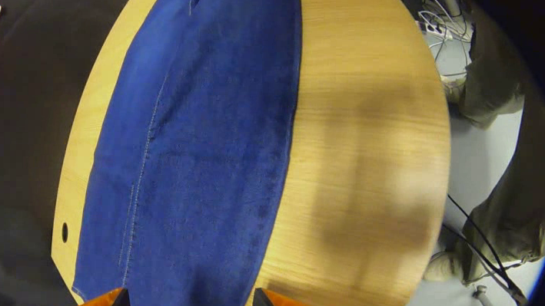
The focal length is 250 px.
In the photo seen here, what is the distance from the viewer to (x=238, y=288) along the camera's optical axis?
16.7cm

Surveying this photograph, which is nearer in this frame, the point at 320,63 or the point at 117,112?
the point at 320,63

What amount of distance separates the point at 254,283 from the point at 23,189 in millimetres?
623

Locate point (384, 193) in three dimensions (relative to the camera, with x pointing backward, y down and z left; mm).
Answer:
(-141, 24, -72)

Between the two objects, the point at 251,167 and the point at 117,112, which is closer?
the point at 251,167

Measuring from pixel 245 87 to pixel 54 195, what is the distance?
0.62m

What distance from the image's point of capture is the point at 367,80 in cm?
16.3

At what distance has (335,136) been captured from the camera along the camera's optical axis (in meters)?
0.17

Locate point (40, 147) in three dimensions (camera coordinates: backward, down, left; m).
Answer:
(-0.408, -0.045, 0.557)

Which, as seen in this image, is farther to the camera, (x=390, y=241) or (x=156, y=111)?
(x=156, y=111)

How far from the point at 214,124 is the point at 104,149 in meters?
0.27

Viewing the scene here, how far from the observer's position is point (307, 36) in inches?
7.65

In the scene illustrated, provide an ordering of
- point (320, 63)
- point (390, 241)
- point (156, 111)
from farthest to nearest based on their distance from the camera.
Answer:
point (156, 111), point (320, 63), point (390, 241)

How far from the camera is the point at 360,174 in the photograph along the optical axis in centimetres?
15.1

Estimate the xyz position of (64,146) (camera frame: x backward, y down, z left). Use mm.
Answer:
(-481, -44, 534)

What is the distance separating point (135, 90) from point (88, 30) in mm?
422

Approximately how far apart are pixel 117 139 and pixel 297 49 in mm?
306

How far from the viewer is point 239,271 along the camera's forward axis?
0.17 m

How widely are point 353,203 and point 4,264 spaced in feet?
2.56

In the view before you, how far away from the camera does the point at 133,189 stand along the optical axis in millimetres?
273

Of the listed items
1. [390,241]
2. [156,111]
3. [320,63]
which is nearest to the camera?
[390,241]

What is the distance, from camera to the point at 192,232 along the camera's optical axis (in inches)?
8.04

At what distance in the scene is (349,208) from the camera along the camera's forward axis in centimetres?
14.9
